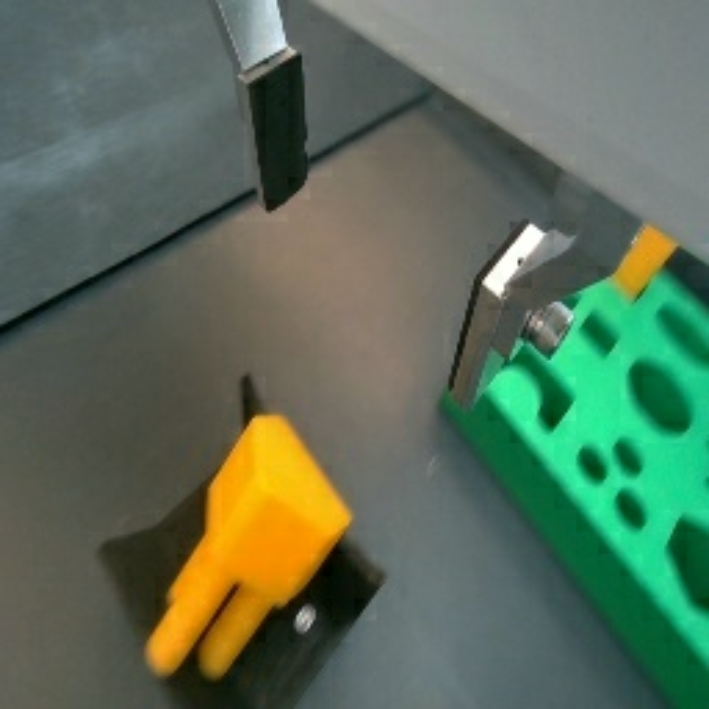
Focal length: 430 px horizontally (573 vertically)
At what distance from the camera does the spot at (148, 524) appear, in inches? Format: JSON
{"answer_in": 11.2}
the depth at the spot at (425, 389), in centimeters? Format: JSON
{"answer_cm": 37.0}
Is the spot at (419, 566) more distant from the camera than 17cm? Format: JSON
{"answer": true}
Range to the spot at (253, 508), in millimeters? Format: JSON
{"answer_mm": 196}
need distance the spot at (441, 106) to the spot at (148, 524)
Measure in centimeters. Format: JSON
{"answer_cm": 50.4}
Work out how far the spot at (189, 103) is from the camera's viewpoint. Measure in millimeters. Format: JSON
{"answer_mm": 390}
